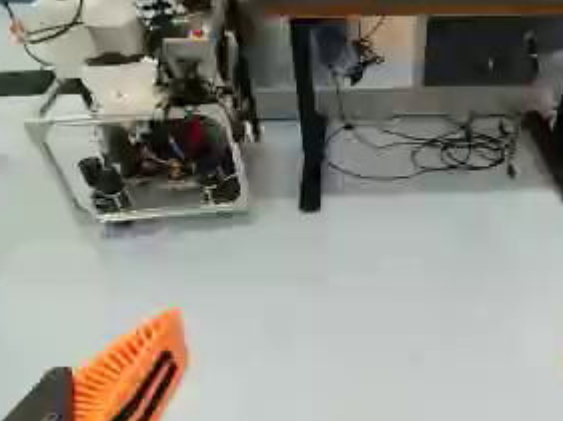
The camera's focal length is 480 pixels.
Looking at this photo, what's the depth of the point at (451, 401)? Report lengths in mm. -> 1001 millimetres
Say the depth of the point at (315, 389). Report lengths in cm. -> 108.4 centimetres
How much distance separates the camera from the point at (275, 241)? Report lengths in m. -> 1.483 metres
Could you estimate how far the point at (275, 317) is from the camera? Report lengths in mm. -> 1257 millimetres
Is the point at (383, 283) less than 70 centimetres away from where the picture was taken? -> No
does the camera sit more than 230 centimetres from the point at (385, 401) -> No
